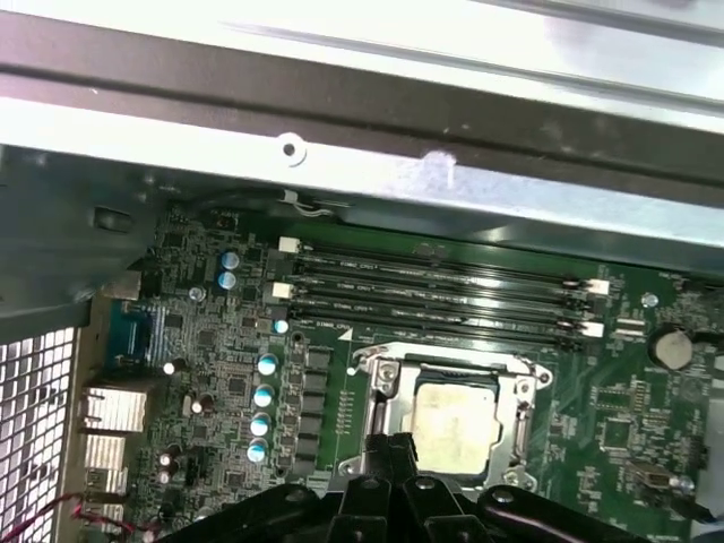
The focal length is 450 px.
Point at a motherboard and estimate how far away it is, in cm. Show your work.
Location: (279, 339)
Opposite edges: (104, 365), (705, 420)
Size in the image = √((705 − 104)² + (420 − 365)²) = 604 px
True size ≈ 30.6 cm
Distance = focal length × true size ÷ size in the image = 450 × 30.6 ÷ 604 = 22.8 cm
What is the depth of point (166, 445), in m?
0.213
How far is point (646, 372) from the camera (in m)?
0.236
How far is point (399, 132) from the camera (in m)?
0.069
